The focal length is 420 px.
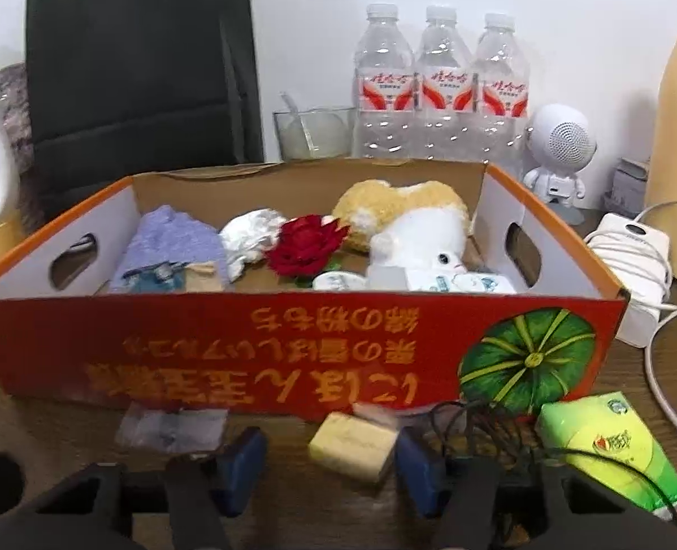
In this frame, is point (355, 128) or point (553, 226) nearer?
point (553, 226)

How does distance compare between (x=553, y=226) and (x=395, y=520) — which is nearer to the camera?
(x=395, y=520)

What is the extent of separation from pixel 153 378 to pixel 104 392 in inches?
1.39

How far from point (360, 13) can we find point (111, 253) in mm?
354

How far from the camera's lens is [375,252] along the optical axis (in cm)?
25.3

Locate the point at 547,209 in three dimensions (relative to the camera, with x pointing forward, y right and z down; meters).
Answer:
(0.223, 0.122, -0.042)

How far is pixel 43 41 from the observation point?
31.8 cm

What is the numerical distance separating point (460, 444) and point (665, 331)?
0.196 m

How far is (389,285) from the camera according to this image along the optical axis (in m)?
0.197

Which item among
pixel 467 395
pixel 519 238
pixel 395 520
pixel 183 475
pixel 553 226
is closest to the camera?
pixel 183 475

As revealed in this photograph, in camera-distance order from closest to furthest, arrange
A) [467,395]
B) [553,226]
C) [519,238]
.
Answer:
1. [467,395]
2. [553,226]
3. [519,238]

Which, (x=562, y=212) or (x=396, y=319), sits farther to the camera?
(x=562, y=212)

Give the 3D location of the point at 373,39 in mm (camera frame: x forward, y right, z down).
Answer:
(388, 37, -248)

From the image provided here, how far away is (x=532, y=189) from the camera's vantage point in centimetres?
44.2

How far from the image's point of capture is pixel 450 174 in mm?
335

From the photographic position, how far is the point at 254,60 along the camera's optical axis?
0.419 m

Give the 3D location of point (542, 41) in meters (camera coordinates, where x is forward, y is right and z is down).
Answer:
(0.392, 0.233, -0.280)

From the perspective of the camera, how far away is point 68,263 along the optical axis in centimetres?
26.0

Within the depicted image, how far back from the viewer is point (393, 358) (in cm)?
15.3

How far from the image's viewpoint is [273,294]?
0.463 feet

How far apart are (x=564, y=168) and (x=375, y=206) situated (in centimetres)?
25.0

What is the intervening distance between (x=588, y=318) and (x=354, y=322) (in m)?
0.090

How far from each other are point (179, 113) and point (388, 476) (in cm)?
35.3
